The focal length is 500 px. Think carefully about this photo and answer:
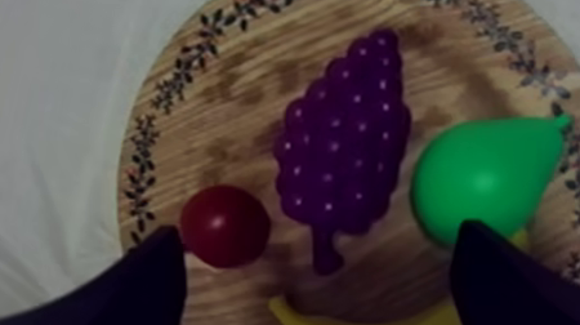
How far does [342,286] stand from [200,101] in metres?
0.154

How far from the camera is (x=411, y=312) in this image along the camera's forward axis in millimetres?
286

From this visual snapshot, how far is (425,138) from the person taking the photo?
28.9 cm

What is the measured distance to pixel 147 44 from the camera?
0.364 meters

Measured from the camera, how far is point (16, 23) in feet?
1.385

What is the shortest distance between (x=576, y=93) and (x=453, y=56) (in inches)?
3.08

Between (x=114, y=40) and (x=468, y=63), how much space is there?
0.882 feet

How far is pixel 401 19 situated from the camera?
0.953 ft

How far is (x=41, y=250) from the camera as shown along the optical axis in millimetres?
393

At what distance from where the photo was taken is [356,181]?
0.832 feet

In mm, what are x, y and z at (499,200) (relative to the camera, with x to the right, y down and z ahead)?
(100, 19, 223)

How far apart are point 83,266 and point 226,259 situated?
0.157 m

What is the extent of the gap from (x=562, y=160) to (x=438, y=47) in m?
0.100

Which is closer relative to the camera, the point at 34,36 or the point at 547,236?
the point at 547,236

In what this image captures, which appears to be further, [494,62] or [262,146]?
[262,146]

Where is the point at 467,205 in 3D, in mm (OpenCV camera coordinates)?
(84, 21, 228)

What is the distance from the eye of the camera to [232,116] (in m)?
0.332

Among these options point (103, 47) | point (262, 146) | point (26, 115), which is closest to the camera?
point (262, 146)

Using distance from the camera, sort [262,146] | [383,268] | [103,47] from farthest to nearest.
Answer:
[103,47] → [262,146] → [383,268]

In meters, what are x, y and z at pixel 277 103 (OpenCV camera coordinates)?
(-0.008, -0.038, 0.323)

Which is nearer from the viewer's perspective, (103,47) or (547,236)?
(547,236)

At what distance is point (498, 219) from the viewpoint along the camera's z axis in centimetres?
22.7

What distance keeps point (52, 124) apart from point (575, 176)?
396 millimetres
